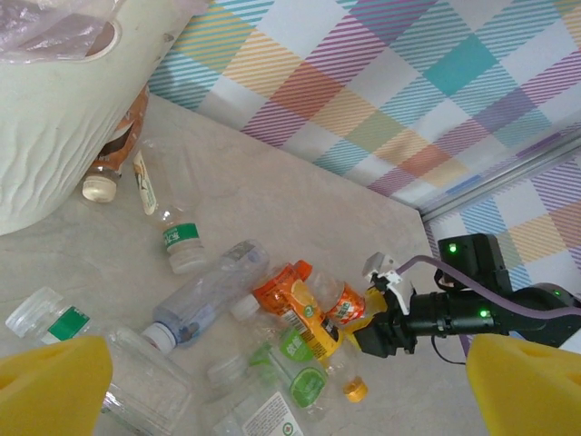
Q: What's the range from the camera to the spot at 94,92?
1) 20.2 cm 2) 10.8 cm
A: 1)
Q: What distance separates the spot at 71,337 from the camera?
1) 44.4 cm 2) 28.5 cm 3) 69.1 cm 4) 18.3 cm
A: 2)
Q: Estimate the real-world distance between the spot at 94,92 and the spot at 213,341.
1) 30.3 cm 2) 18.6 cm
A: 1)
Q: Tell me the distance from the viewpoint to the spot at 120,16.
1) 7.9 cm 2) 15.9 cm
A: 2)
